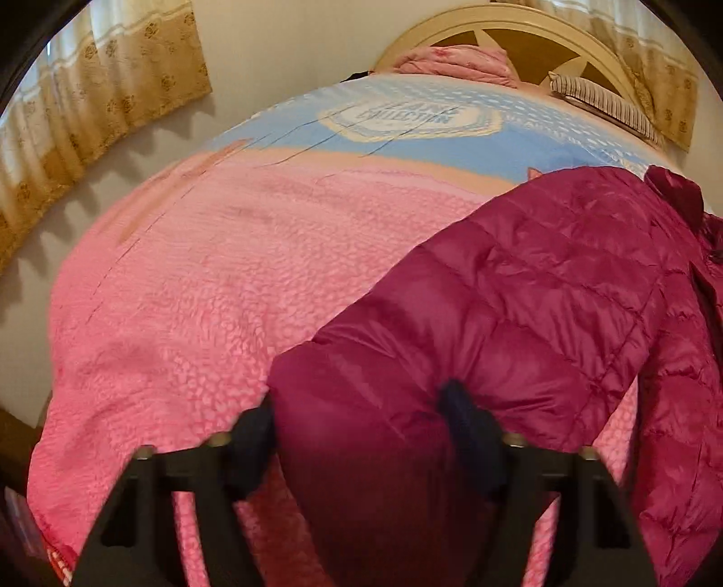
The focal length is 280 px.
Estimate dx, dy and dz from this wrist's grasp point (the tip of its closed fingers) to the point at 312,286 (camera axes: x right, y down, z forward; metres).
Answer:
(-0.031, -0.049, 0.036)

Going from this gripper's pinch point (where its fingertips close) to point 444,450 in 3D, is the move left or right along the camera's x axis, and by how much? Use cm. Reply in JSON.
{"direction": "right", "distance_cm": 3.0}

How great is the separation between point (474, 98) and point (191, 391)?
815 mm

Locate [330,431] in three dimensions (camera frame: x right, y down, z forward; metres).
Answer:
(-0.012, 0.043, 0.091)

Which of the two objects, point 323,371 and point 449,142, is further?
point 449,142

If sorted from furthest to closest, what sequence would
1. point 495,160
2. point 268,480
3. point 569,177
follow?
point 495,160, point 569,177, point 268,480

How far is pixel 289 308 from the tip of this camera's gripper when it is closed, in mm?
63

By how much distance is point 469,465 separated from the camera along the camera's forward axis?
0.236ft

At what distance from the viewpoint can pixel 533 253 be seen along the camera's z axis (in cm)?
14.5

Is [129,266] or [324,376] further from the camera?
[129,266]

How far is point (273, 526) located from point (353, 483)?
0.159 ft

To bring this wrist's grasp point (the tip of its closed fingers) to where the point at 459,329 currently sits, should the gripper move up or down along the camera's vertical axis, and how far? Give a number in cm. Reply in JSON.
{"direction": "up", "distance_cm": 2.6}

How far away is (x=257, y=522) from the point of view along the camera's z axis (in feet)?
0.289

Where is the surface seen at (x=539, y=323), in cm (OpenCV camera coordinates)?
(8.8, 0.6, 11.9)

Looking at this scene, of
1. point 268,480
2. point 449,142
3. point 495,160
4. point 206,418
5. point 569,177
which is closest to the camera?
point 268,480

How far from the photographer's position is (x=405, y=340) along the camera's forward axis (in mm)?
117

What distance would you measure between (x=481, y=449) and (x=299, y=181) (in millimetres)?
270

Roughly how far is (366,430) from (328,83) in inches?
89.95

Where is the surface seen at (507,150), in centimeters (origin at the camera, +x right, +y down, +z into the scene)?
(18.7, -20.9, 28.4)

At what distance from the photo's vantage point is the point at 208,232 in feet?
0.714

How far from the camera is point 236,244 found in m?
0.201

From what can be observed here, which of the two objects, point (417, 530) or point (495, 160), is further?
point (495, 160)

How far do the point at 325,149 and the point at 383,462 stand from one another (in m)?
0.341

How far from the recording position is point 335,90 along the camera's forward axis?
668 millimetres

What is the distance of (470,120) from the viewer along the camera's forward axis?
0.370m

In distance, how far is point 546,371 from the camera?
104 millimetres

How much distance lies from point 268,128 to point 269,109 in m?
0.282
